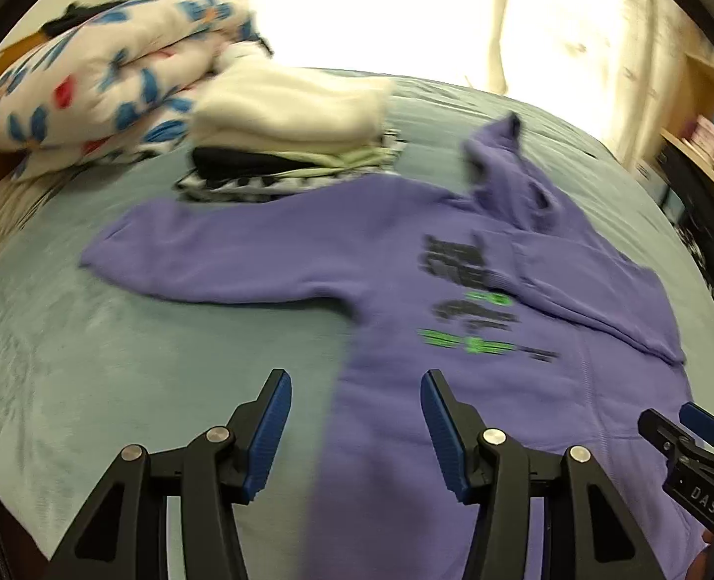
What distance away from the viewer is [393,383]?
0.716 feet

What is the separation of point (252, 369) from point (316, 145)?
10.42 inches

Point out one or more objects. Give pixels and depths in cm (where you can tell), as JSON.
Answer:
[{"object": "bed", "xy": [105, 360], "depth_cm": 20.8}, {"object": "flowered quilt", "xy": [100, 83]}]

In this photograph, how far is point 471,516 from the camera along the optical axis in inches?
5.90

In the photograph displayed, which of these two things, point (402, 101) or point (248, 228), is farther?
point (402, 101)

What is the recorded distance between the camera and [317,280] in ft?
0.92

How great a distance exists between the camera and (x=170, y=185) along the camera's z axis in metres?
0.40

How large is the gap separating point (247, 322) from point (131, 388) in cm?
12.3

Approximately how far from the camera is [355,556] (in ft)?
0.45

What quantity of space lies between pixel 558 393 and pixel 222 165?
45.3cm

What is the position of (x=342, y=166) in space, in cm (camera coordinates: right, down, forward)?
(-1.7, -15.1, 35.4)

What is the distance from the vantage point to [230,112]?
0.31m

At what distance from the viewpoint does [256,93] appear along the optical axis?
33.8 cm

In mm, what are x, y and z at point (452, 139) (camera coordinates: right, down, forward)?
(196, -310, 554)

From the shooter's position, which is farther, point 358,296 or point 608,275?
point 608,275

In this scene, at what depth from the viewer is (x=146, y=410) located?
0.19 meters

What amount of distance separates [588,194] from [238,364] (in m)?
0.72

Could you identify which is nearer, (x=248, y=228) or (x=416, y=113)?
(x=248, y=228)
